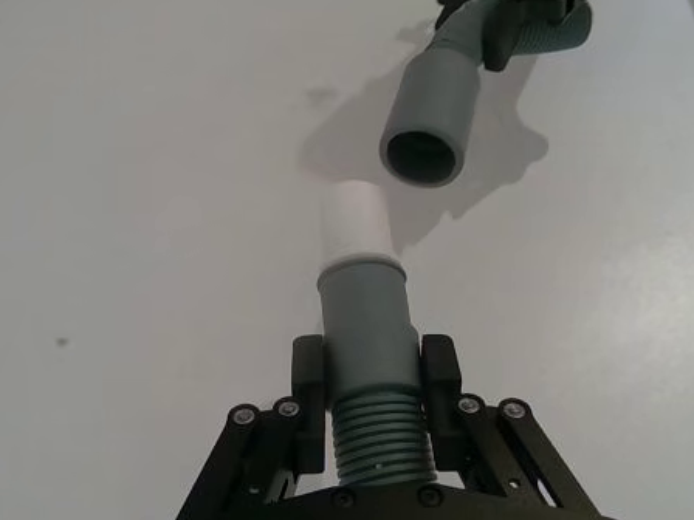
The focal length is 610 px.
**If you measured straight from pixel (199,497) to pixel (79,409) with a ruler, what would you get? [cm] Answer in JSON.**
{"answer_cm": 18.9}

**For the log: distance between pixel (34,58) and pixel (50,64)? [cm] Answer in JSON.**
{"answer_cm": 1.6}

**Which one is farther, camera-wise: pixel (34,58) or pixel (115,480)? Answer in JSON.**
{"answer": "pixel (34,58)"}

**Q: distance between pixel (115,480) and pixel (44,155)? [cm] Answer in JSON.**
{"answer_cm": 19.9}

**How far away does pixel (50,64) sit from the point where this was shot? [cm] Answer in JSON.**
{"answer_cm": 39.7}

**pixel (17,301) further from lens than pixel (44,155)
Answer in JSON.**
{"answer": false}

